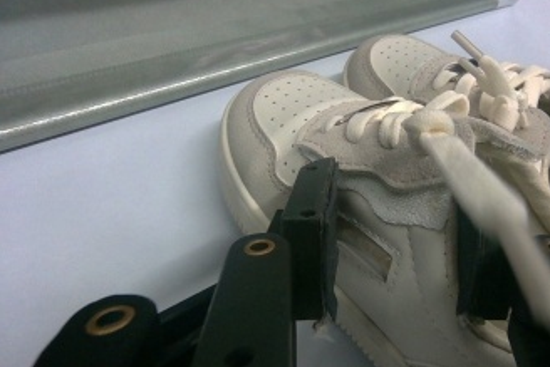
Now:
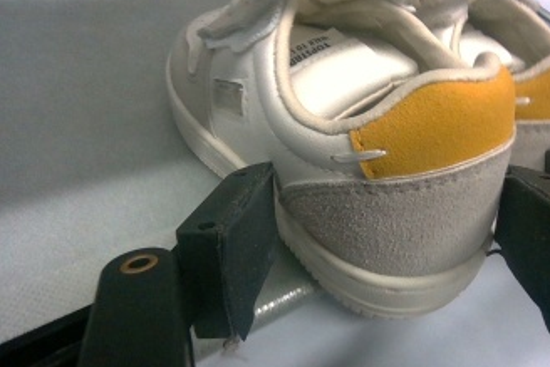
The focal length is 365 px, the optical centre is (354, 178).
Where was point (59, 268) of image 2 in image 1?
[45, 57]
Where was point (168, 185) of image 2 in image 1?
[116, 19]
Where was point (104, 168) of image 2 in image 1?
[64, 6]
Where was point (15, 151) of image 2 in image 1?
out of view
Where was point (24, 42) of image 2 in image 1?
out of view
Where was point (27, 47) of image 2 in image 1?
out of view
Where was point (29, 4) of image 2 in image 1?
out of view
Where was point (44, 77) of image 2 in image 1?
out of view
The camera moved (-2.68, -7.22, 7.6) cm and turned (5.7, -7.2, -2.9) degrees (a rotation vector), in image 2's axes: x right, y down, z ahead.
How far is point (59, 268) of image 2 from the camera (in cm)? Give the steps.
Same point in image 1: (45, 57)
Lens distortion: small
With the camera's turn undone = (45, 57) rotated by (-5.7, 7.2, 2.9) degrees = (128, 92)
Shift in y = 92 - 268 = -176 px
Pixels from centre = 92 - 178 = -86 px
Depth = (focal length · move down - pixels from centre · move ahead) / shift = (365 · (-7.22) - (-86) · 7.6) / (-176) = (-2635.3 - (-653.6)) / (-176) = -1981.7 / (-176) = 11.3 cm
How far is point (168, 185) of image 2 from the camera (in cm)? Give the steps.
Same point in image 1: (116, 19)
Lens distortion: small
With the camera's turn undone = (116, 19) rotated by (-5.7, 7.2, 2.9) degrees = (190, 60)
Shift in y = 60 - 185 = -125 px
Pixels from centre = 60 - 178 = -118 px
Depth = (focal length · move down - pixels from centre · move ahead) / shift = (365 · (-7.22) - (-118) · 7.6) / (-125) = (-2635.3 - (-896.8)) / (-125) = -1738.5 / (-125) = 13.9 cm
